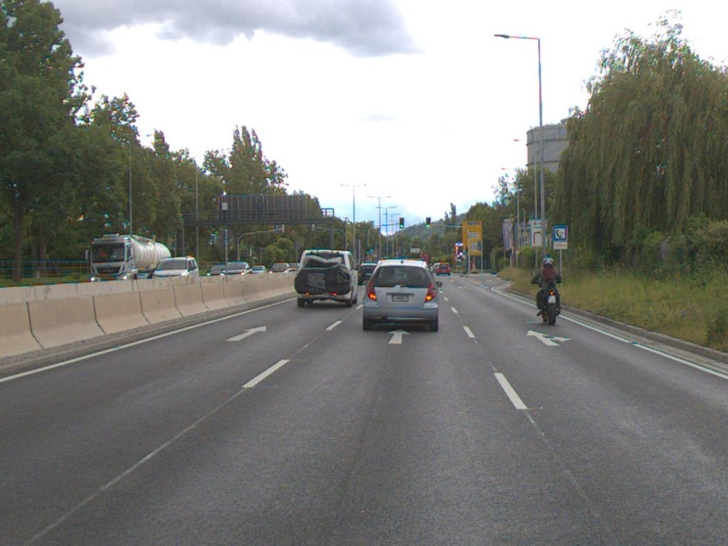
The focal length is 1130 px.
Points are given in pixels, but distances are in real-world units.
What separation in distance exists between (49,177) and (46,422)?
5318cm

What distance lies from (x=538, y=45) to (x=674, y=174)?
843cm

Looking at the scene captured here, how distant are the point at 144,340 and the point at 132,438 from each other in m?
12.7

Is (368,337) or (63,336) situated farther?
(368,337)

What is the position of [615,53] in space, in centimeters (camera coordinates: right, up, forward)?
(1201, 1001, 5286)

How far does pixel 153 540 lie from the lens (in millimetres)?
6313

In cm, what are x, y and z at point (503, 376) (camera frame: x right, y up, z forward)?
(199, -141, 1595)

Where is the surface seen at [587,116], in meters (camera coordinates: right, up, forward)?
(11.46, 7.63, 56.97)

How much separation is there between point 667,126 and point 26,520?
47.4 m

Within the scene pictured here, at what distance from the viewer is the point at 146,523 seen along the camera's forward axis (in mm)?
6757

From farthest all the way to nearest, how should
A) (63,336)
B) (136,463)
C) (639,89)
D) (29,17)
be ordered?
(29,17)
(639,89)
(63,336)
(136,463)

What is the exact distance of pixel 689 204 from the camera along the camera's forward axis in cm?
4969

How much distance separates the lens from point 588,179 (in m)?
52.5

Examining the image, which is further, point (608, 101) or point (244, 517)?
point (608, 101)

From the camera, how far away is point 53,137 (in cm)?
6416

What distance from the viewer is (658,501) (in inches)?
285

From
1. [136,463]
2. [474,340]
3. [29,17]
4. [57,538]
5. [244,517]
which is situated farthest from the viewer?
[29,17]

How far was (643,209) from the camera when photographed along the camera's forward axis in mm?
50792

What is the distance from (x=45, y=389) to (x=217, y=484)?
22.5 ft

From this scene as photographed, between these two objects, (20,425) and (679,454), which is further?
(20,425)

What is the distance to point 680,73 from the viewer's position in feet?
169

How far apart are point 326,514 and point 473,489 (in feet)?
4.11

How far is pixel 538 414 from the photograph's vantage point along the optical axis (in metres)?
11.8
